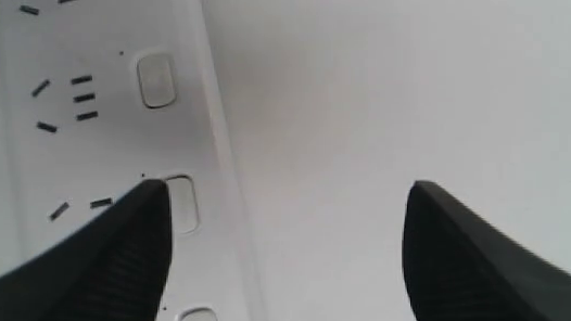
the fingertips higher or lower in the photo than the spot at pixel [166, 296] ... Higher.
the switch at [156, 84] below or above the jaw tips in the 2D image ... Above.
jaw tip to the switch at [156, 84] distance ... 84 mm.
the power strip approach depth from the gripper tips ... 70 mm.
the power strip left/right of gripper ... Left.
